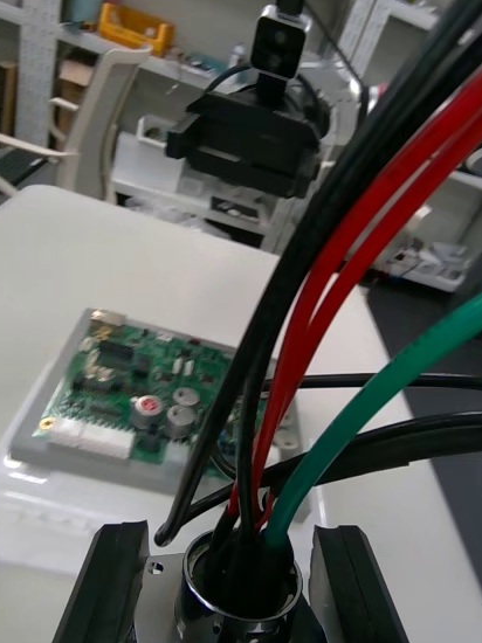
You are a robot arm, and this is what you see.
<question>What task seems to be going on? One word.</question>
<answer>Wiring</answer>
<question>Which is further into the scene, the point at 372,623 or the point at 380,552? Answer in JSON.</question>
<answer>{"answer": "point at 380,552"}</answer>
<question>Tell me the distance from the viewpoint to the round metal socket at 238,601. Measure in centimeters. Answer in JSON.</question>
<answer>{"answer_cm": 8.7}</answer>
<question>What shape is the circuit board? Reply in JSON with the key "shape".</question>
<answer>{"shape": "rectangular"}</answer>
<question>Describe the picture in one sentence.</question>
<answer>Black, red and green cables rise from a round metal piece between two dark gripper fingers, with a green circuit board on a white table behind them and a chair and shelves in the background.</answer>
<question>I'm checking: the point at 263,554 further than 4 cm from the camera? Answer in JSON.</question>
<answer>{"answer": true}</answer>
